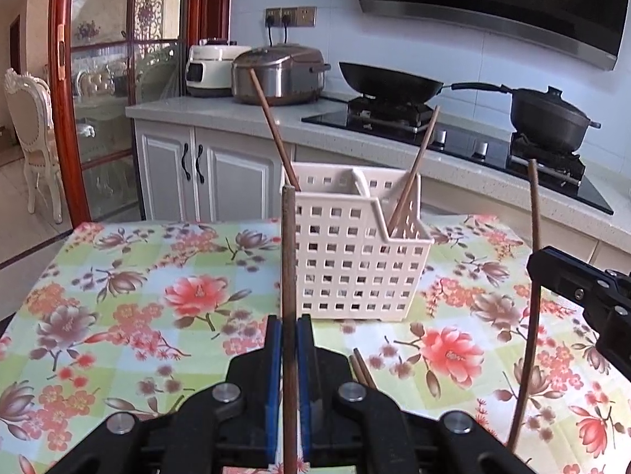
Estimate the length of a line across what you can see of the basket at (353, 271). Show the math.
Physical span ≈ 16.2 cm
Opposite edges: (362, 166), (362, 319)
Span in the image = 319 − 166 = 153 px
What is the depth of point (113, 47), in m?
1.13
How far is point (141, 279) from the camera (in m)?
0.41
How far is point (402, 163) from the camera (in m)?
0.66
